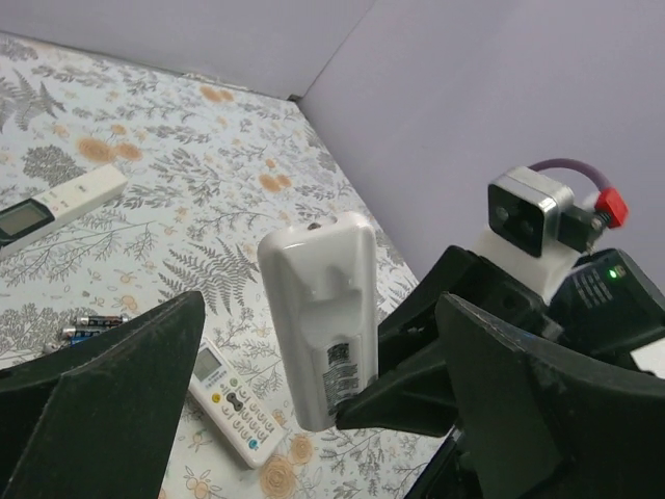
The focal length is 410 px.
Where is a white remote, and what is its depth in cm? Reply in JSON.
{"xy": [218, 389], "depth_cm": 37.5}
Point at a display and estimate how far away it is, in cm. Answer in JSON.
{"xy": [19, 218], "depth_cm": 34.4}
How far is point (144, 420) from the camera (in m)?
0.102
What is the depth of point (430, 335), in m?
0.257
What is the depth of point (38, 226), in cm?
35.4
